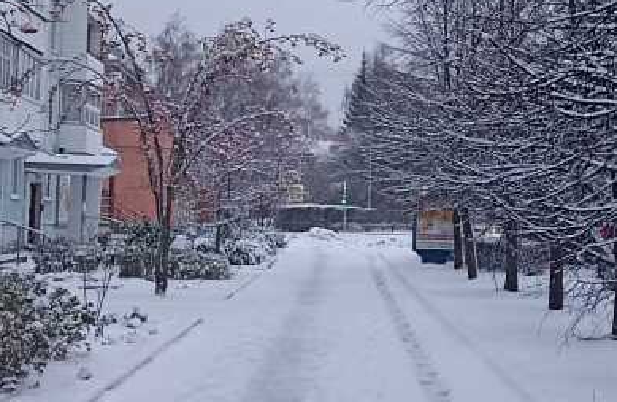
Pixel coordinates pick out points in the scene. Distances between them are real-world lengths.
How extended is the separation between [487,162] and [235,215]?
2430cm

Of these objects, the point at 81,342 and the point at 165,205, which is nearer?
the point at 81,342

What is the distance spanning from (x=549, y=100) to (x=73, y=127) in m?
32.2

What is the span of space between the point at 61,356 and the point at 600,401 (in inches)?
216

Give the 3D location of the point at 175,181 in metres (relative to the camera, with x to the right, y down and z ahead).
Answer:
(-2.70, -0.38, 22.28)

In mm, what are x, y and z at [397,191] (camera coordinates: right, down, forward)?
(2298, -242, 28253)

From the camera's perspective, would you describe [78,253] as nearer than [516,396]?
No

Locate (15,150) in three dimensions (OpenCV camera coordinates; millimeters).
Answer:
(-7566, -1298, 28514)

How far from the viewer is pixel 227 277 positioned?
28763mm

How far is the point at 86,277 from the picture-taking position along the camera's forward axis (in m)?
22.2

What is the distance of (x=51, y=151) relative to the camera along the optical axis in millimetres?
37405

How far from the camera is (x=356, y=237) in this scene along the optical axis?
71730 mm

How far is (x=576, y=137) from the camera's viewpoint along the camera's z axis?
35.4 feet

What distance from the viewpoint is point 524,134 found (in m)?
14.2

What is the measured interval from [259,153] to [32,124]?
32.1 ft

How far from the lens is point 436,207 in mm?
32574

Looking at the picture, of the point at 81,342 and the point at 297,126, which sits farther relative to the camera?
the point at 297,126

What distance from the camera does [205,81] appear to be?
22912mm

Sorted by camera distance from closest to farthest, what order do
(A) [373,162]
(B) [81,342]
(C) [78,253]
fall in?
(B) [81,342] → (C) [78,253] → (A) [373,162]

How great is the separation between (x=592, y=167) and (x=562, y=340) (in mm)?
5991

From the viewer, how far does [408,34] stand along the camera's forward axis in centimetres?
2664

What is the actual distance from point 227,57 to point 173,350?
10099 mm

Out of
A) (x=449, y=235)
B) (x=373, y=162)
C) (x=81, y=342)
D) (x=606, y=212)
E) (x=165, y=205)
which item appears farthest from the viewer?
(x=449, y=235)
